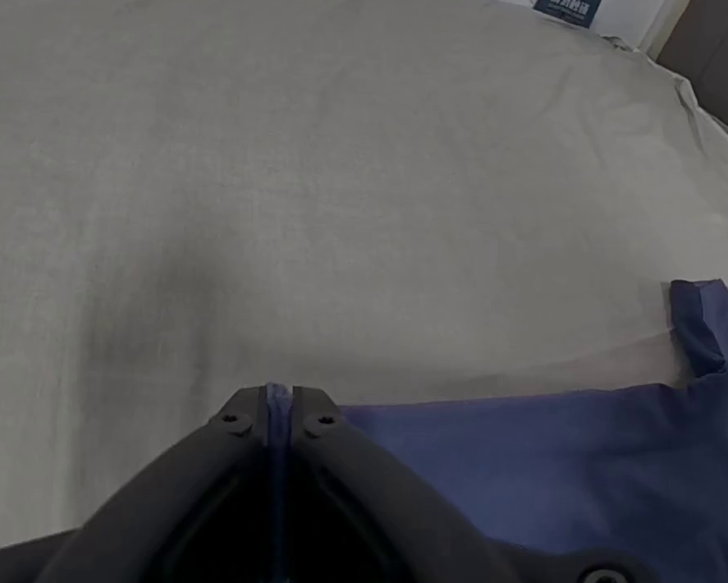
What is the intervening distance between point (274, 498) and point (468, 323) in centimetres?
24.8

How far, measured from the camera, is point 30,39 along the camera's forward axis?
324 mm

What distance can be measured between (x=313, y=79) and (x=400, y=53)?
15.1 cm

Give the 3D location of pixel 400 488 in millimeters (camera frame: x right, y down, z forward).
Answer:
(7, 35, 78)

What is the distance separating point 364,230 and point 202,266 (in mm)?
122

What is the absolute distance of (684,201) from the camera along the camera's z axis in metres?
0.54

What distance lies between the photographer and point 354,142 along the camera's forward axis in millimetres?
388

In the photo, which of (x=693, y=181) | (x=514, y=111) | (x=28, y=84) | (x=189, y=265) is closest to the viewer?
(x=189, y=265)

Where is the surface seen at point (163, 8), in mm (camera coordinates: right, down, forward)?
(-220, -313, 418)

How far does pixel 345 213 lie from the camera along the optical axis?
0.34 meters

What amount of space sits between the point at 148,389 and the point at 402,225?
216 millimetres

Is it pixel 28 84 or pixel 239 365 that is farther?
pixel 28 84

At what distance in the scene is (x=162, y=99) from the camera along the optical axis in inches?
13.28

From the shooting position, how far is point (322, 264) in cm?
31.0

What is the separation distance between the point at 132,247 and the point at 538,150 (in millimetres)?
424

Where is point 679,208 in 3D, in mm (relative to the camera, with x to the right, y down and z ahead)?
(423, -84, 530)

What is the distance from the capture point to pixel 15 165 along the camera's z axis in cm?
25.6

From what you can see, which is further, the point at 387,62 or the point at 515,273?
the point at 387,62

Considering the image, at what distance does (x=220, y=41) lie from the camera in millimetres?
410

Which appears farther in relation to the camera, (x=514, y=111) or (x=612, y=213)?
(x=514, y=111)

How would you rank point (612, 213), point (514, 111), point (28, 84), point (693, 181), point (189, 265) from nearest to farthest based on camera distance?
point (189, 265) → point (28, 84) → point (612, 213) → point (514, 111) → point (693, 181)

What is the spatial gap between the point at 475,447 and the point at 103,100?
1.214ft

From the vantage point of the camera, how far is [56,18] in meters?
0.35
